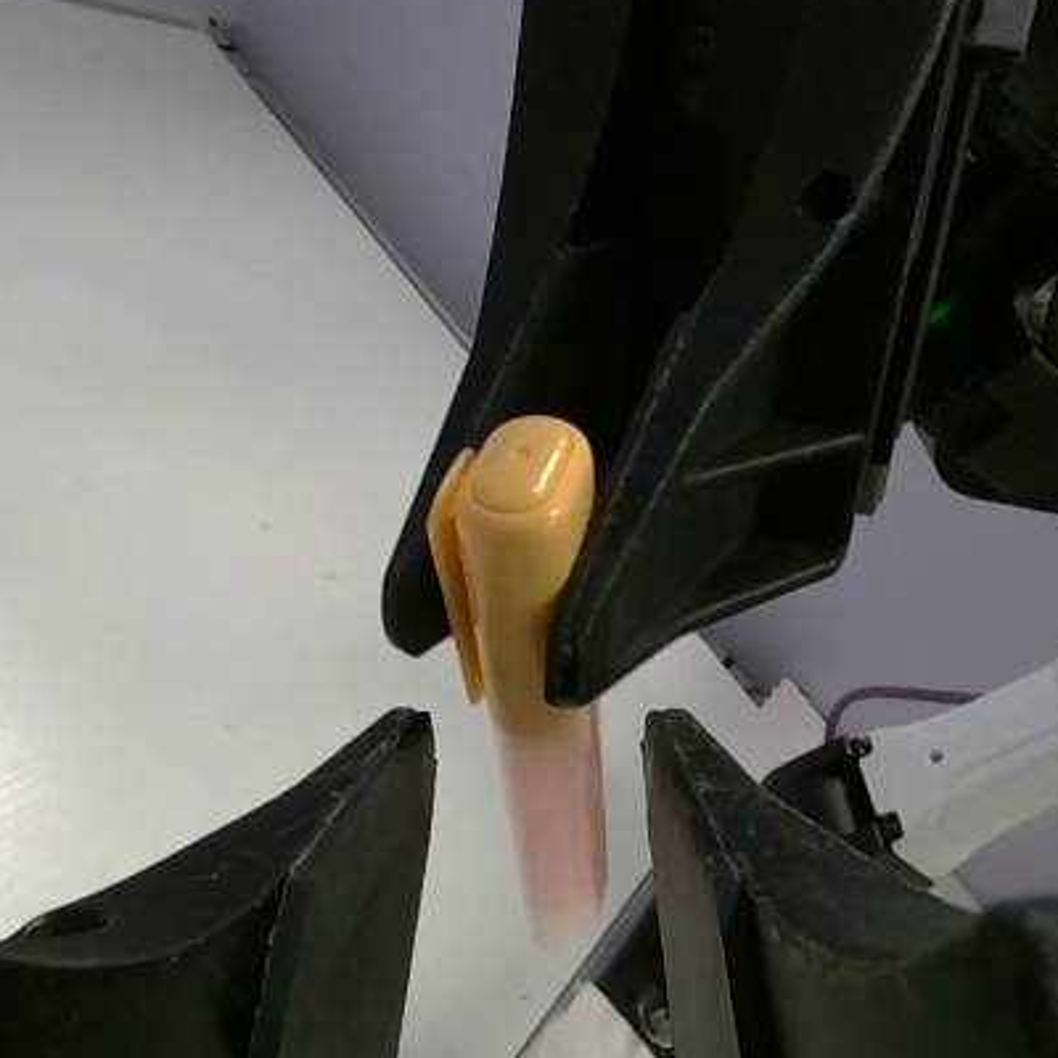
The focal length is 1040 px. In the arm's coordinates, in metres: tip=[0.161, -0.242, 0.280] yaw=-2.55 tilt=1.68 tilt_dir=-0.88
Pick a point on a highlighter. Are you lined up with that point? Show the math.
Highlighter: pixel (511, 503)
Going straight down, the gripper lands at: (535, 725)
Gap right in the image ≈ -0.026 m
Gap up in the image ≈ -0.002 m
Image right, in the arm's axes = (cos(yaw), sin(yaw)) = (cos(-2.55), sin(-2.55)) = (-0.830, -0.558)
Image up, in the arm's axes = (-sin(yaw), cos(yaw)) = (0.558, -0.830)
Move = gap right × image right + gap up × image up = -0.026 × (-0.830, -0.558) + (-0.002) × (0.558, -0.830) = (0.020, 0.016) m
Goal = tip + move = (0.161, -0.242) + (0.020, 0.016) = (0.181, -0.226) m
Distance to move = √(0.020² + 0.016²) = 0.026 m
Lined up (within 0.02 m)? 0.026 ≥ 0.02, so no
